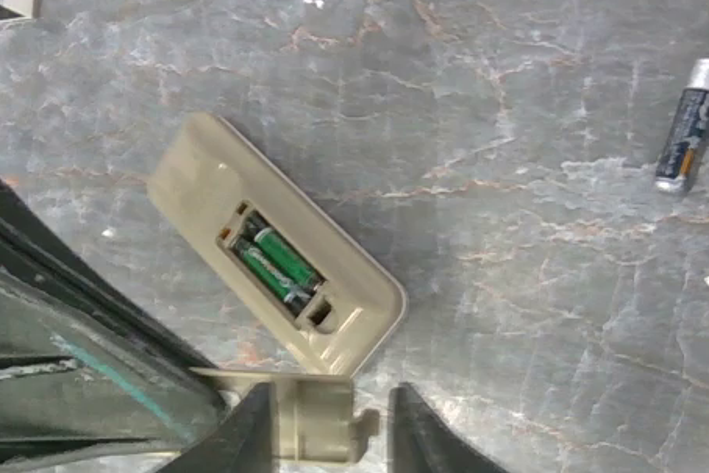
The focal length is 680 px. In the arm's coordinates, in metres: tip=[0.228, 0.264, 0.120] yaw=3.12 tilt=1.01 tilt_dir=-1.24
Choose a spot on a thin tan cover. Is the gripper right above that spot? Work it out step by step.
Thin tan cover: at (314, 419)
Going straight down, the gripper lands at: (334, 394)
Gap right in the image: about -0.006 m
Gap up in the image: about -0.006 m
Image right, in the arm's axes = (cos(yaw), sin(yaw)) = (cos(3.12), sin(3.12)) = (-1.000, 0.022)
Image up, in the arm's axes = (-sin(yaw), cos(yaw)) = (-0.022, -1.000)
Move = gap right * image right + gap up * image up = -0.006 * (-1.000, 0.022) + (-0.006) * (-0.022, -1.000) = (0.006, 0.006) m
New position = tip + move = (0.228, 0.264) + (0.006, 0.006) = (0.234, 0.270) m
Distance to move = sqrt(0.006^2 + 0.006^2) = 0.008 m
Lined up (within 0.02 m)? 0.008 < 0.02, so yes
